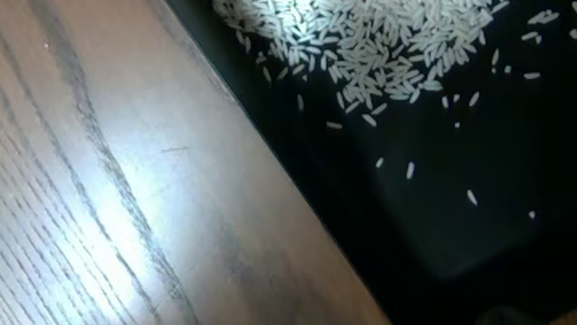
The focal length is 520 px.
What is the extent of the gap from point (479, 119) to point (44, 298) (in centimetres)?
21.1

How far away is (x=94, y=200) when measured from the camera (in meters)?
0.230

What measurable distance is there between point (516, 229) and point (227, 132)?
0.409ft

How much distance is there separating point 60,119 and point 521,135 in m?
0.193

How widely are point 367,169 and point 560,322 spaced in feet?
0.346

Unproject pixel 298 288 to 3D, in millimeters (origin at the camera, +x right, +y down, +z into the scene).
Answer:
(3, 56, 235)

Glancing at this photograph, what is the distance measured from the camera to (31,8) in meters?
0.212

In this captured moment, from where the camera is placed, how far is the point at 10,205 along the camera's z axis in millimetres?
232

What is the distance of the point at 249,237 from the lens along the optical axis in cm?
23.1

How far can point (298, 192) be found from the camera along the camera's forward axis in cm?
22.7

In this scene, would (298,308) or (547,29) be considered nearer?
(547,29)

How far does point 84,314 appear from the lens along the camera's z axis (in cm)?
24.2

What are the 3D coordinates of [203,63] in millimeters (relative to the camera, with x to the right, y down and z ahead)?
(-36, -41, 215)

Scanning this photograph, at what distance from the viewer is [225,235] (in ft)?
0.759

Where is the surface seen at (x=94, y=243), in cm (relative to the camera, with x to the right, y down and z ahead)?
(-9.0, 3.8, 23.4)

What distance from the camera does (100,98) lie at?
219 mm

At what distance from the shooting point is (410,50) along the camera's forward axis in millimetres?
210

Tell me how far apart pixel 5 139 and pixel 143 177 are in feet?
0.220

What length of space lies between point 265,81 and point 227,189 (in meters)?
0.050

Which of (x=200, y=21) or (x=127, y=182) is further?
(x=127, y=182)

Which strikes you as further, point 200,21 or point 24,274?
point 24,274
